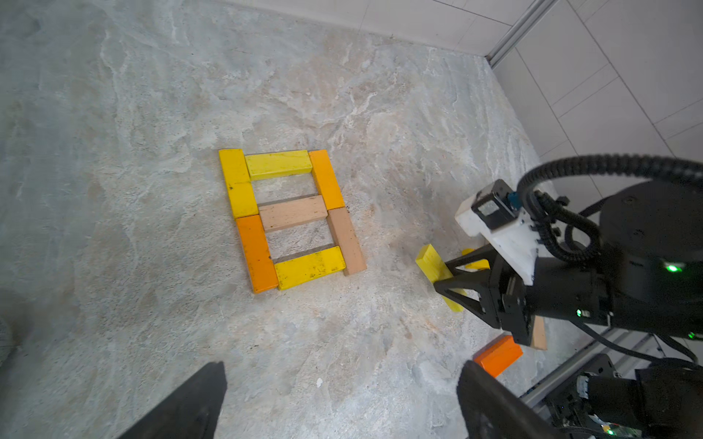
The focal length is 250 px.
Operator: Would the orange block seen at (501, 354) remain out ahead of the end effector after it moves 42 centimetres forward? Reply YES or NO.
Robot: NO.
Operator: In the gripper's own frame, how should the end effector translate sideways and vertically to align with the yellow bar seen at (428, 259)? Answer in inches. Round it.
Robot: right by 5, then down by 4
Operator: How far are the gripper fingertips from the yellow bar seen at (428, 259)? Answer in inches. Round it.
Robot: 10
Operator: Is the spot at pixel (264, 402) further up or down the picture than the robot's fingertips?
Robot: Down.
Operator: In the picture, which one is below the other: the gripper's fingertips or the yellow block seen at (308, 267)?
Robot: The gripper's fingertips.
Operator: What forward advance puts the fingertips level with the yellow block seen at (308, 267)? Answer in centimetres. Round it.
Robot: 19
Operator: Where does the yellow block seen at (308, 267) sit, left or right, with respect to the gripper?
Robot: left
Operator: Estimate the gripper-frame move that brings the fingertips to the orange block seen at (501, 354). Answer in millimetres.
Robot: right by 241, then down by 233, then forward by 186
